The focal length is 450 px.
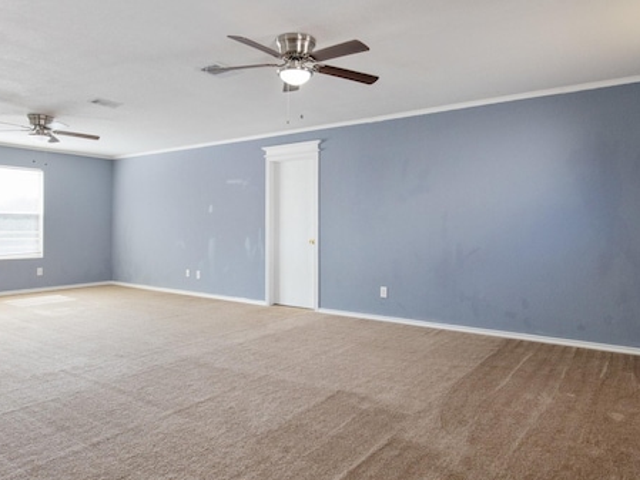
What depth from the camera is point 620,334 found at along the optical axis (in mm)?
4380

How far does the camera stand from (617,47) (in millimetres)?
3504

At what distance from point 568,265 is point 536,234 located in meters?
0.42

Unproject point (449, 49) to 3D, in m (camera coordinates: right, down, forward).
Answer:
(0.98, -1.46, 3.46)

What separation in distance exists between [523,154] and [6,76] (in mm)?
5048

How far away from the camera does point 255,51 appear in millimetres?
3404

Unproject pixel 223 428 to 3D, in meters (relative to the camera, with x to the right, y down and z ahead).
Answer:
(-0.59, 1.13, 2.70)

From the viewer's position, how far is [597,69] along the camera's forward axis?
399 centimetres

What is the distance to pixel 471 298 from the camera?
16.8ft

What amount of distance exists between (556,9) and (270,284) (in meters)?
4.97

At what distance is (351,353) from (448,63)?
272cm

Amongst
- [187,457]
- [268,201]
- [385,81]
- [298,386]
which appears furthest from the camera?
[268,201]

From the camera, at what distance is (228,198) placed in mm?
7209

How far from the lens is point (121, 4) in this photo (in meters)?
2.66

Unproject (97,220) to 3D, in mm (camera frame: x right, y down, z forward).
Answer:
(-4362, -390, 8651)

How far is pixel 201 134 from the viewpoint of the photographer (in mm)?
6685

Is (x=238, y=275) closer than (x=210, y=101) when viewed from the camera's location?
No

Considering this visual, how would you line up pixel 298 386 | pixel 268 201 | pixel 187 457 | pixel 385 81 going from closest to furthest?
pixel 187 457, pixel 298 386, pixel 385 81, pixel 268 201

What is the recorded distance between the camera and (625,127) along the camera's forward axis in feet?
14.1

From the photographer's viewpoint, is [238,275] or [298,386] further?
[238,275]

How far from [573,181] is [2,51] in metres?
5.14

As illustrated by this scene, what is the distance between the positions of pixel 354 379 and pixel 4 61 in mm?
3821

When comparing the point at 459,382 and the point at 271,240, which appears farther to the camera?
the point at 271,240
